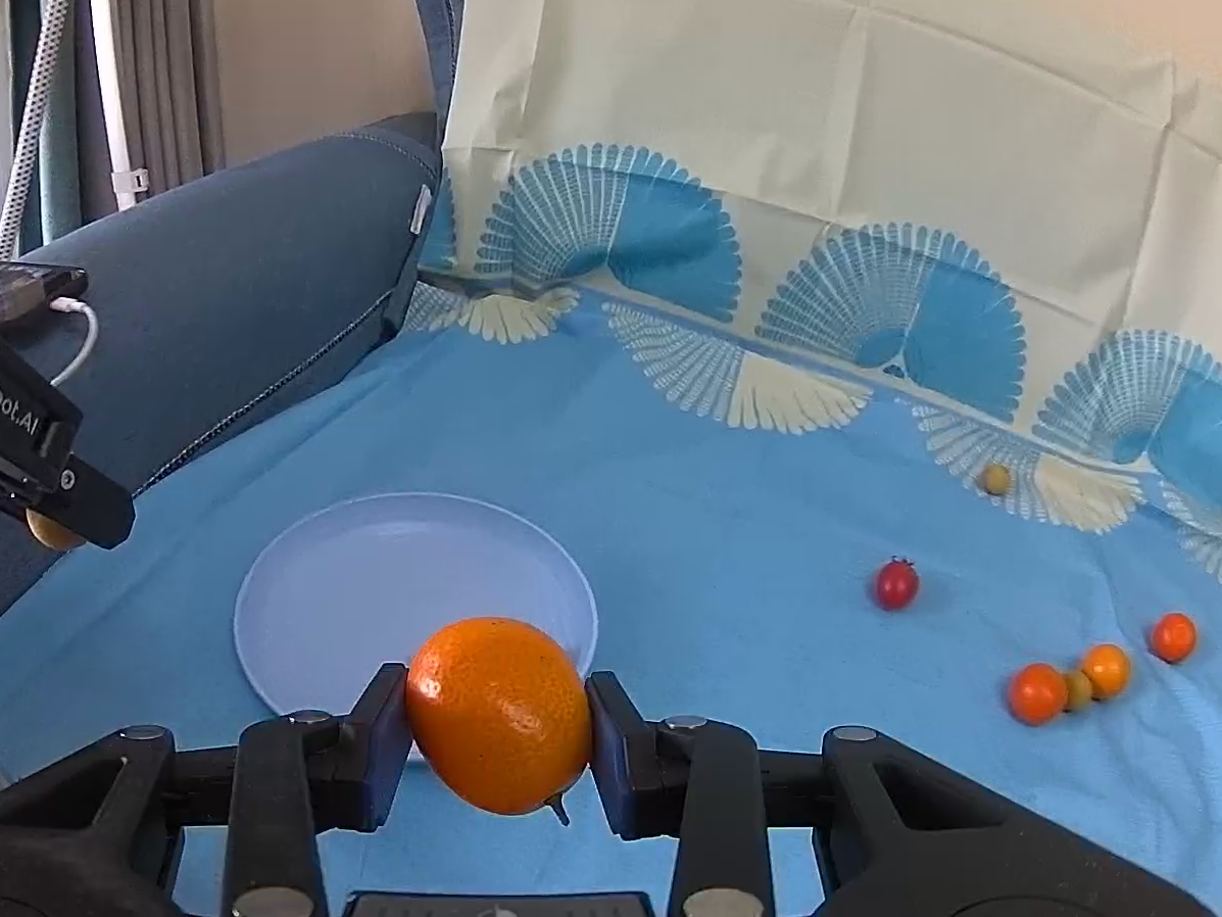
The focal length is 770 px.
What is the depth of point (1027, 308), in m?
0.56
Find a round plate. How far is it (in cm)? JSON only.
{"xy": [346, 594], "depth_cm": 41.6}
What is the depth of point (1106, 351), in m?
0.53
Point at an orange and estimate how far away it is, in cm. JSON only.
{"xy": [494, 695], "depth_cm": 11.8}
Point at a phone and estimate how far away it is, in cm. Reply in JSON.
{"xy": [0, 290], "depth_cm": 36.9}
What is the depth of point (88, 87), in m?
0.70
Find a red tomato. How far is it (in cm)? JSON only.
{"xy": [896, 585], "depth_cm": 42.8}
